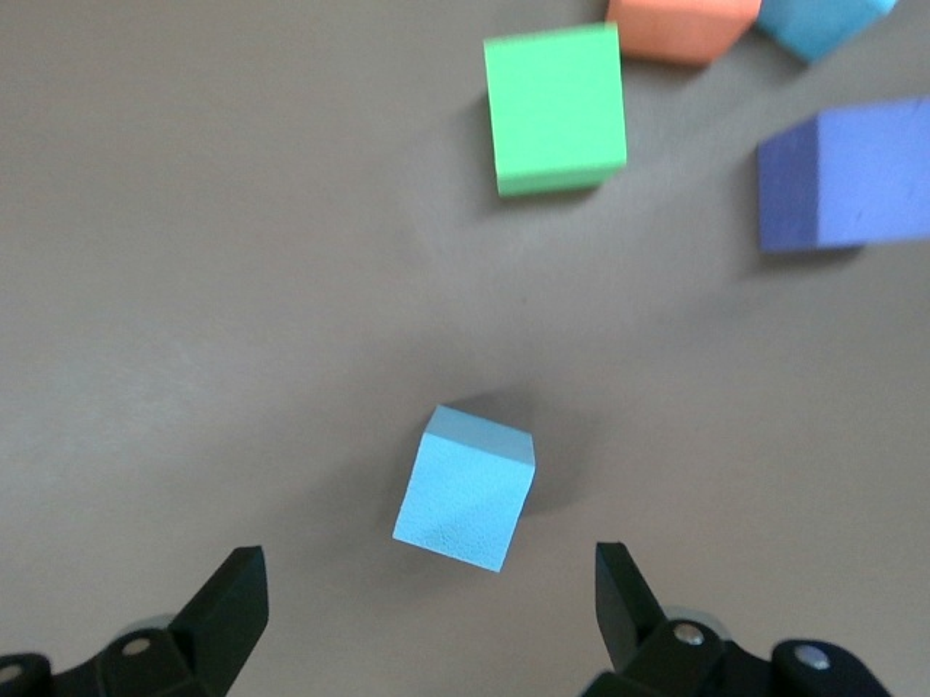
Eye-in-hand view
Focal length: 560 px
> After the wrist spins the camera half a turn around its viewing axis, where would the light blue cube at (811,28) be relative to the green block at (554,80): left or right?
Left.
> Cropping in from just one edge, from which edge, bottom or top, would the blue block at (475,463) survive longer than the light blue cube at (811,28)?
Top.
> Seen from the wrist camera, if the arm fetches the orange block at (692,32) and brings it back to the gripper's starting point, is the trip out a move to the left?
No.
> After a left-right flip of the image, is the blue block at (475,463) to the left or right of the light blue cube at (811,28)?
Right.
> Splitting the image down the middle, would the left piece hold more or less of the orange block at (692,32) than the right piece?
Less.
